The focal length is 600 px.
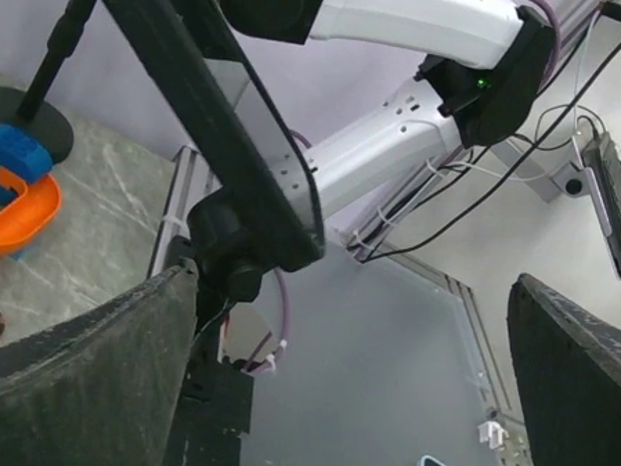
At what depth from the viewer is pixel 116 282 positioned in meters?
0.604

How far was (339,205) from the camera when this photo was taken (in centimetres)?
53.2

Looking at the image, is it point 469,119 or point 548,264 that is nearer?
point 469,119

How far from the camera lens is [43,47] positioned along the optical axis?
2.425 feet

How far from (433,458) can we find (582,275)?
2.431 feet

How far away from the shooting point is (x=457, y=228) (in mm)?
1096

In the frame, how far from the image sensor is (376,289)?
893 mm

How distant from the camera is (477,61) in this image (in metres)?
0.458

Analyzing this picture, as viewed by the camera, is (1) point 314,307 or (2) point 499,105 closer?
(2) point 499,105

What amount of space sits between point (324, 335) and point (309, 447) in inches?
6.44

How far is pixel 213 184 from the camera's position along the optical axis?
82.5cm

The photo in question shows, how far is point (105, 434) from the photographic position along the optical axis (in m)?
0.105

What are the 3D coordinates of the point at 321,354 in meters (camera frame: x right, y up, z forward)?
(0.015, -0.143, 0.713)

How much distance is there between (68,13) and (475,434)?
0.687 m

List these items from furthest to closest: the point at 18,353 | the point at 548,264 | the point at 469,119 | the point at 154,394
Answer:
1. the point at 548,264
2. the point at 469,119
3. the point at 154,394
4. the point at 18,353

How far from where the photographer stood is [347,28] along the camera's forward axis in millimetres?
382

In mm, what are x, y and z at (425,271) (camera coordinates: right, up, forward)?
(203, -68, 1037)

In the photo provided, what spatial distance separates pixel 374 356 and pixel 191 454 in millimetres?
315

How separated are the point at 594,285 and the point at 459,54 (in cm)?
103.0

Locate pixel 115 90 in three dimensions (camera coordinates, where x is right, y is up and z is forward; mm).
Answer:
(-242, 180, 773)

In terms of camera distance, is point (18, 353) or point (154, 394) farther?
point (154, 394)

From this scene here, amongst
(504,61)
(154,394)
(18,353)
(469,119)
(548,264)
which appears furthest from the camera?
(548,264)

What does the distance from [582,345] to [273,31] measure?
294mm
